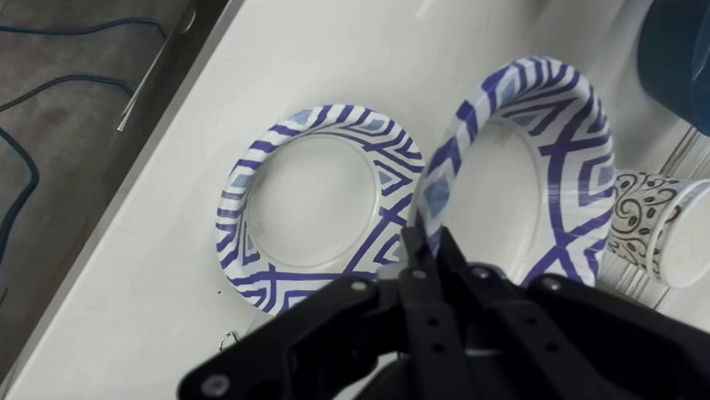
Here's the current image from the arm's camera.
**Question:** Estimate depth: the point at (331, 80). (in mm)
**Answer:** Along the camera's viewing axis, the point at (331, 80) is 294 mm out.

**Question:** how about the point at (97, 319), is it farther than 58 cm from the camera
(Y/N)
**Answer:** N

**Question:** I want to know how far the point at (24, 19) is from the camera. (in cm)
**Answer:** From the lens, the point at (24, 19) is about 84.0 cm away.

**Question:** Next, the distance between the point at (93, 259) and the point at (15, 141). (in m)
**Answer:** The estimated distance from the point at (15, 141) to the point at (93, 259) is 0.857 m.

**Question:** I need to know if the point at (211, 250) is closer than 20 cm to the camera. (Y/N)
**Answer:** N

